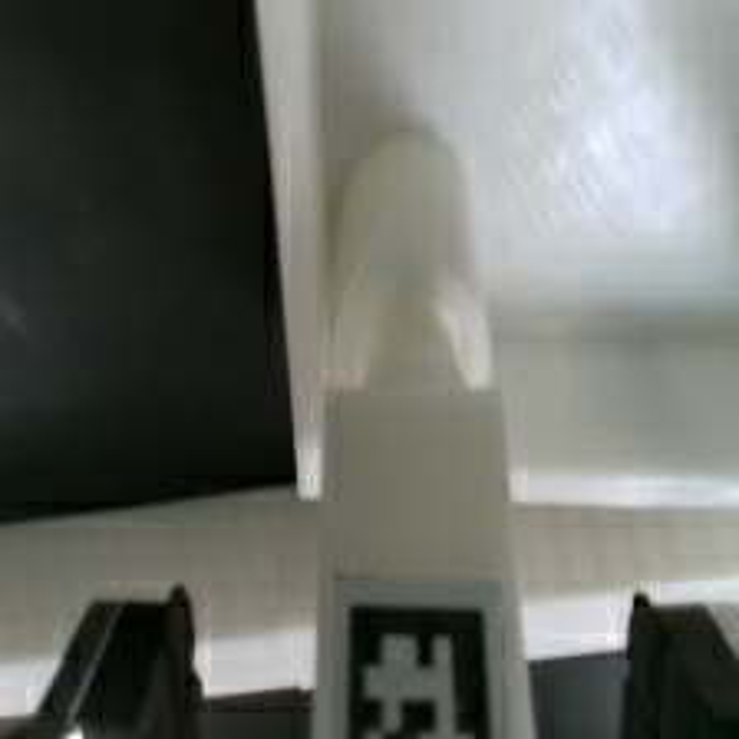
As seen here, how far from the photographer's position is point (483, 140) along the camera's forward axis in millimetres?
116

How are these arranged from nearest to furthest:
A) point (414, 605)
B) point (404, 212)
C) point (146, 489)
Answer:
point (414, 605), point (404, 212), point (146, 489)

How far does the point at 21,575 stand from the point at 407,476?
0.15 metres

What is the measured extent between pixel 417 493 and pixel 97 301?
9.9cm

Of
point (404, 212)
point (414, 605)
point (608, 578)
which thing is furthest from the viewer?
point (608, 578)

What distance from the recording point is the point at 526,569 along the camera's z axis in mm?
152

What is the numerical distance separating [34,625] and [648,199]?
188 millimetres

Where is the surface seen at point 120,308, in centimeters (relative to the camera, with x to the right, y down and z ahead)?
(-6.8, -0.8, 13.9)

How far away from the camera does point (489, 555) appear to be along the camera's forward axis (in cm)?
8.0

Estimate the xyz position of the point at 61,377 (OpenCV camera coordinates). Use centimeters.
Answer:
(-9.0, 0.2, 15.0)

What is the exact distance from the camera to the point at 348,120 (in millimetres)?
113

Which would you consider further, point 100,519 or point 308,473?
point 100,519

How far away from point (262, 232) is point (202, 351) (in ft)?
0.10

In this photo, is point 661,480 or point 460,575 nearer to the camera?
point 460,575

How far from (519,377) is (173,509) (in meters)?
0.12

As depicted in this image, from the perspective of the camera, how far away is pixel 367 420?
0.288 feet

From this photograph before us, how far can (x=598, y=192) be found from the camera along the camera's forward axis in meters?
0.12

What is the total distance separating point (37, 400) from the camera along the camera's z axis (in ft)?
0.51

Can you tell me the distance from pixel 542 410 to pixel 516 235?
0.086 ft

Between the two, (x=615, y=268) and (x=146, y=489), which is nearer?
(x=615, y=268)

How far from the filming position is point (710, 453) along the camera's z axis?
0.424ft

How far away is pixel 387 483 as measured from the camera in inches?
3.32

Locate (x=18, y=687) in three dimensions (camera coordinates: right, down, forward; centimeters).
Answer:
(-11.3, 5.8, 16.5)
